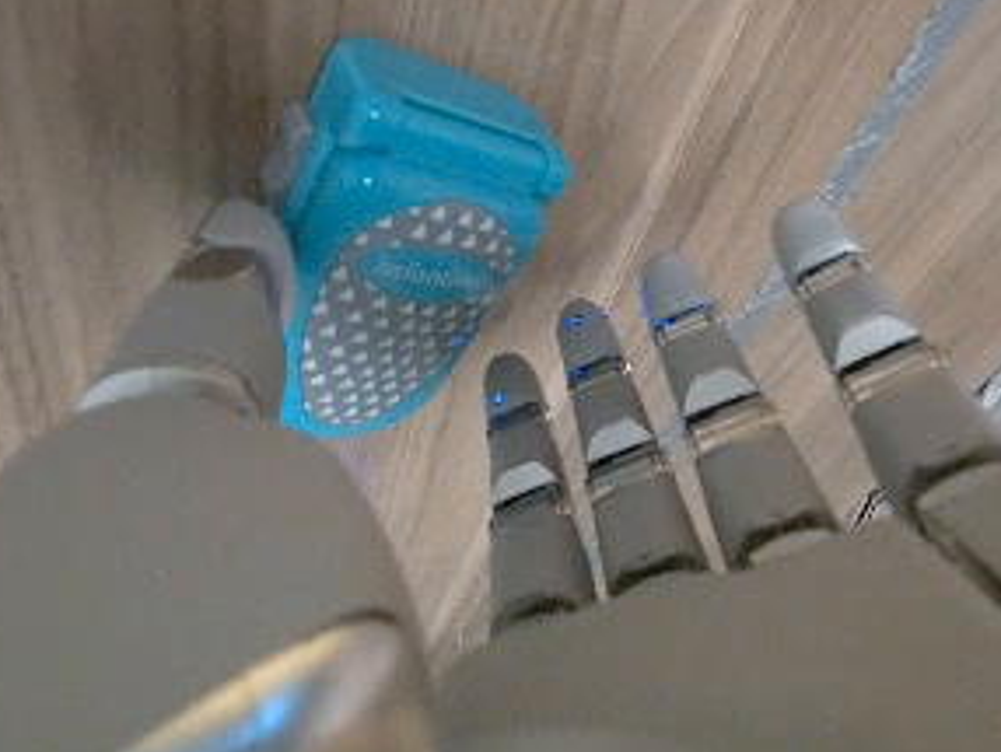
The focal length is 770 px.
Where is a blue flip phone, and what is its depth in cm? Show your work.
Position in the image: (418, 169)
Opposite edges: (269, 189), (492, 306)
Apparent span = sqrt((492 - 269)^2 + (306 - 189)^2) = 252 px
Real span: about 4.9 cm
Distance = focal length * real span / apparent span = 770 * 4.9 / 252 = 15.0 cm
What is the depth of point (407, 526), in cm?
28.5
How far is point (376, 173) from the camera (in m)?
0.13
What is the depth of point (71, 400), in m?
0.18
